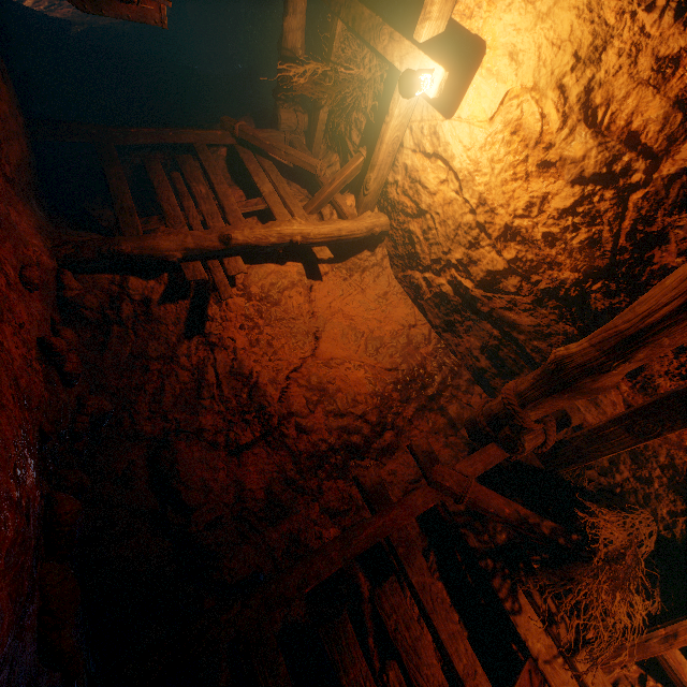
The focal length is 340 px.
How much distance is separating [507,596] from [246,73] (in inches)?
408

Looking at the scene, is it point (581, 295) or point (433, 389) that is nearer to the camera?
point (581, 295)

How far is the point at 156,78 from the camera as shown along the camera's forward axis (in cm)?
727

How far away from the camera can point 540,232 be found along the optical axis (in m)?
3.43

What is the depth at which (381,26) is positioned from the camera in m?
4.09

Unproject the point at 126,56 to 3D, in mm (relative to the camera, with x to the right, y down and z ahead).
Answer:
(-4541, -5999, 7176)

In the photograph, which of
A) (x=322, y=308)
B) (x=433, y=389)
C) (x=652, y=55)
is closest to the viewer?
(x=652, y=55)

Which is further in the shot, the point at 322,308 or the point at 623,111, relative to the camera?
the point at 322,308

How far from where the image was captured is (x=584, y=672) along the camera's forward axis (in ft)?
9.07

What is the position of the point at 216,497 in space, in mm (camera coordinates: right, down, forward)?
(-1193, 1445, 3223)

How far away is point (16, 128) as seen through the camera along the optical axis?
386cm

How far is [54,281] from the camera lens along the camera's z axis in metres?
3.35

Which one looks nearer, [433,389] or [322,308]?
[433,389]

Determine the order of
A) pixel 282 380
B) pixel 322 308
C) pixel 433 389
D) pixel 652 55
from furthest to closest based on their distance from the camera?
pixel 322 308
pixel 433 389
pixel 282 380
pixel 652 55

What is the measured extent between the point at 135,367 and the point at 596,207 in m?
4.83

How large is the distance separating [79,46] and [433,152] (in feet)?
24.5

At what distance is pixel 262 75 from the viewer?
26.0 feet

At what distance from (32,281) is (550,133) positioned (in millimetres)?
4683

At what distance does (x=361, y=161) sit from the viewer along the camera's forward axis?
5.27m

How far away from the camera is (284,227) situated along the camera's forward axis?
15.2 ft

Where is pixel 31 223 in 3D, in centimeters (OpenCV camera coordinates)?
(-310, -119, 342)

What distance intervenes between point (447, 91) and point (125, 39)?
26.0ft

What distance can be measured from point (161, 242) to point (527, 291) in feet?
13.6
